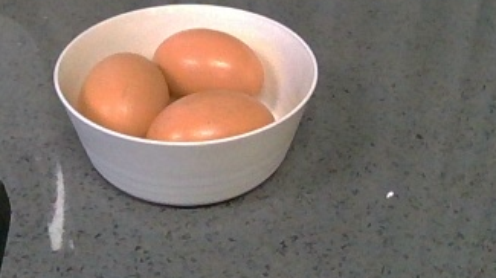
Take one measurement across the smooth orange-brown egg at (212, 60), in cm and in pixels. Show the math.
True span ≈ 5.1 cm
Edges: (158, 63), (260, 59)
Apparent span = √((260 - 158)² + (63 - 59)²) = 102 px
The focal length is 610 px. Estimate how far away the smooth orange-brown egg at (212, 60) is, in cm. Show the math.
Depth = focal length · true span / apparent span = 610 · 5.1 / 102 = 30.5 cm
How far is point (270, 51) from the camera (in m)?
0.311
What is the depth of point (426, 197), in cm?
26.9
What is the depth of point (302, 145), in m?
0.302
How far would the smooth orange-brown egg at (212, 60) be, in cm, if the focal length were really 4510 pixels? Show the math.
Depth = focal length · true span / apparent span = 4510 · 5.1 / 102 = 225.5 cm
